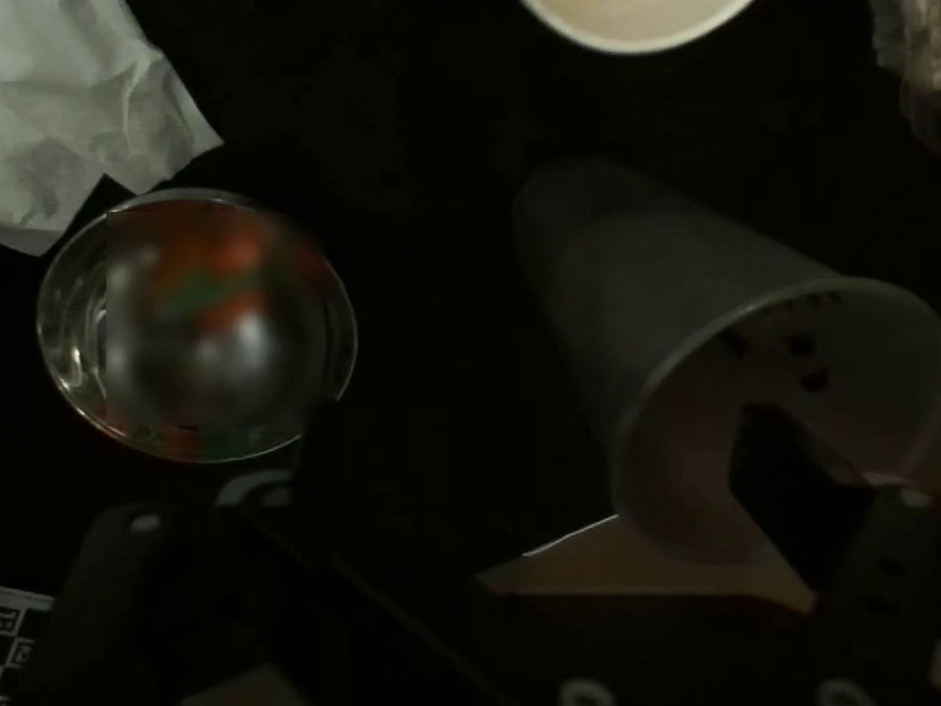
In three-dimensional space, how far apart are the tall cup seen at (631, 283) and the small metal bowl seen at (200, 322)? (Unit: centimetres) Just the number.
18.6

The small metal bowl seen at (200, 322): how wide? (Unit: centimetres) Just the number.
11.8

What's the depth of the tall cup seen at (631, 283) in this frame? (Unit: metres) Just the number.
0.219

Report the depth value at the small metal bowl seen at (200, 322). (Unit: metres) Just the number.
0.316

